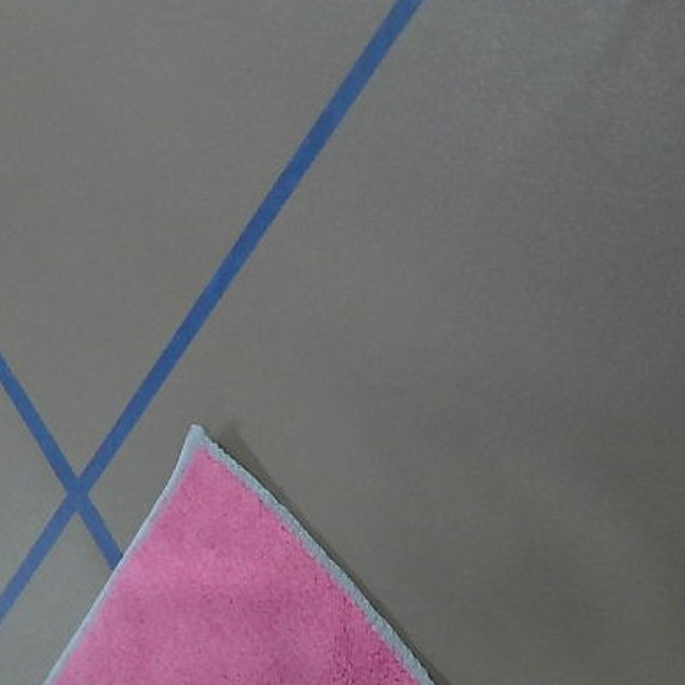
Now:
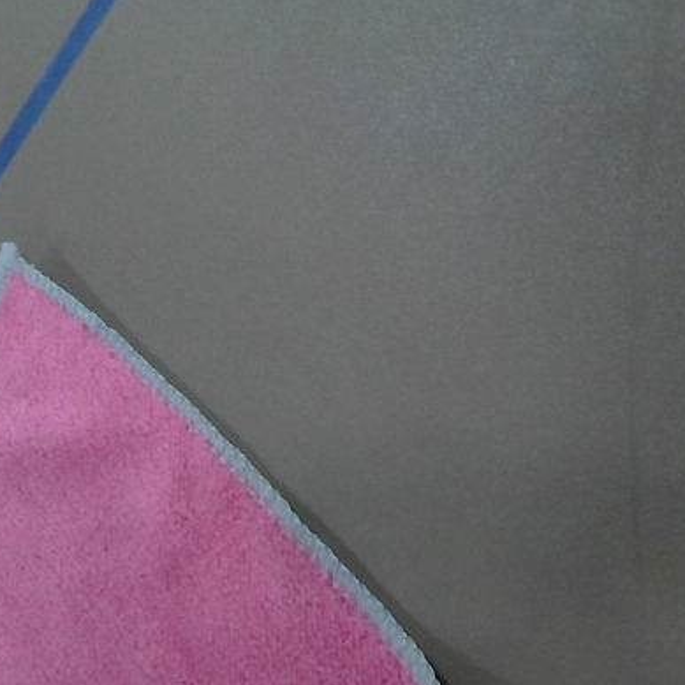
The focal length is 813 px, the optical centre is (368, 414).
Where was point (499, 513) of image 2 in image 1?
out of view
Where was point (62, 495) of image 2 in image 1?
[245, 634]
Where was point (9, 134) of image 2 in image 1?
[189, 323]
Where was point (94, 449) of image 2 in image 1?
[270, 602]
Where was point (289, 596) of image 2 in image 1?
out of view
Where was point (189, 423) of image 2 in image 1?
[346, 595]
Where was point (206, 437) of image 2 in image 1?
[361, 608]
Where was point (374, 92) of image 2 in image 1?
[494, 349]
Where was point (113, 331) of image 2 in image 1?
[283, 508]
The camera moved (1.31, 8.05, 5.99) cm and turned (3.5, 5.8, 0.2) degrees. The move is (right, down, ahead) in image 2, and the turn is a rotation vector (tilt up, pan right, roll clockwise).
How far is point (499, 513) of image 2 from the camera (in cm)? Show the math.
In image 1: out of view, so can't triangulate
Depth by eye ≈ 18.6 cm
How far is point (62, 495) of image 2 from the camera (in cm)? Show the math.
In image 1: (245, 634)
Lens distortion: small
Without the rotation = (245, 634) rotated by (-3.5, -5.8, -0.2) degrees = (157, 694)
Parallax in y = 694 − 495 = 199 px
Pixels from centre = 694 − 414 = 280 px
Depth = (focal length × move down − pixels from centre × move ahead) ÷ parallax = (813 × 8.05 − 280 × 5.99) ÷ 199 = (6544.65 − 1677.2) ÷ 199 = 4867.45 ÷ 199 = 24.5 cm
